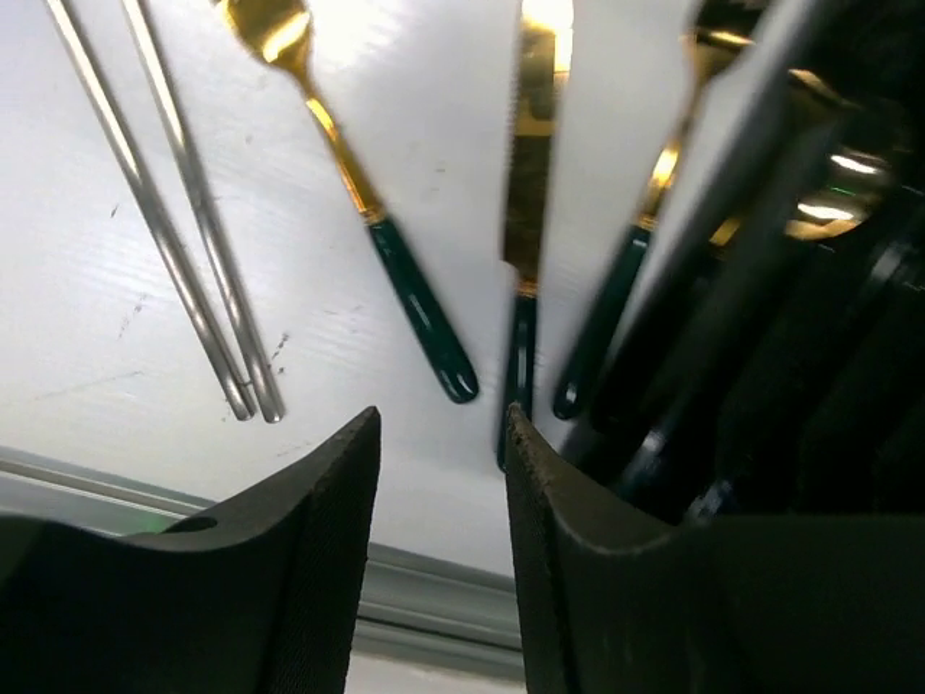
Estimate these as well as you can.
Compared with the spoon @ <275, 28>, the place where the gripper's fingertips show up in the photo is lower.
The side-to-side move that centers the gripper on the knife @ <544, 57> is 0.03m right.
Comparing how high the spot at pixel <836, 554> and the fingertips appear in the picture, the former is lower.
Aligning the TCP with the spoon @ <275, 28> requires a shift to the left.
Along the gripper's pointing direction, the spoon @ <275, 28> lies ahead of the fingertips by 0.10m.
